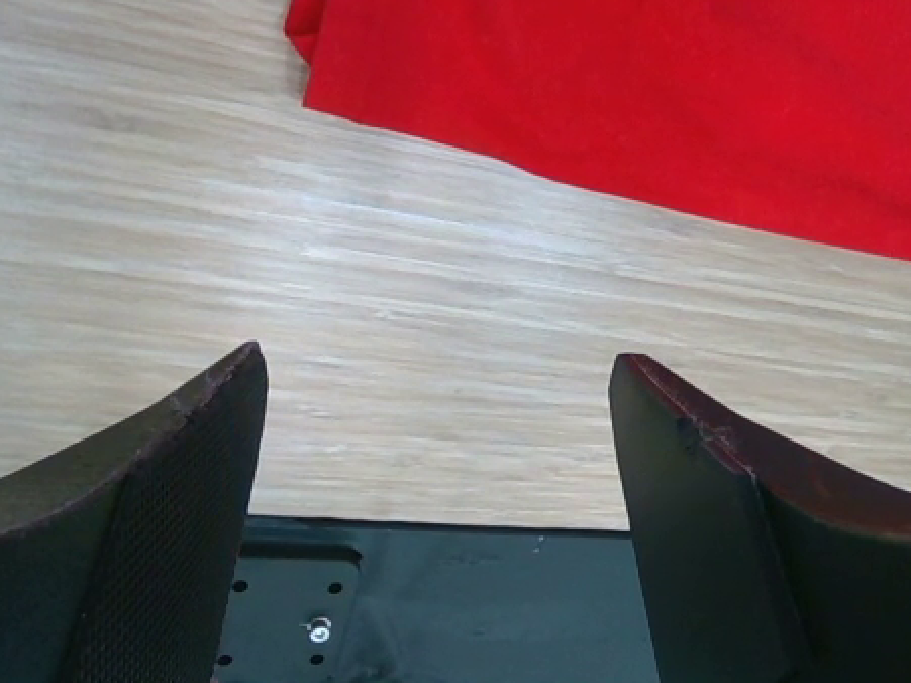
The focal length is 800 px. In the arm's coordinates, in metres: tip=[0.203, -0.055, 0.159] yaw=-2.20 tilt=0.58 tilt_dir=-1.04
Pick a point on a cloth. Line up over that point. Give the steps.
Cloth: at (780, 3)
Going straight down, the gripper lands at: (342, 174)
Error right in the picture ≈ 0.171 m
Error up in the picture ≈ 0.059 m
Picture right, in the arm's axes = (cos(yaw), sin(yaw)) = (cos(-2.20), sin(-2.20)) = (-0.589, -0.808)
Picture up, in the arm's axes = (-sin(yaw), cos(yaw)) = (0.808, -0.589)
Move = error right × picture right + error up × picture up = 0.171 × (-0.589, -0.808) + 0.059 × (0.808, -0.589) = (-0.053, -0.173) m
New position = tip + move = (0.203, -0.055) + (-0.053, -0.173) = (0.150, -0.228) m
Length of the move = √((-0.053)² + (-0.173)²) = 0.181 m
Lined up already (within 0.02 m)? 0.181 ≥ 0.02, so no
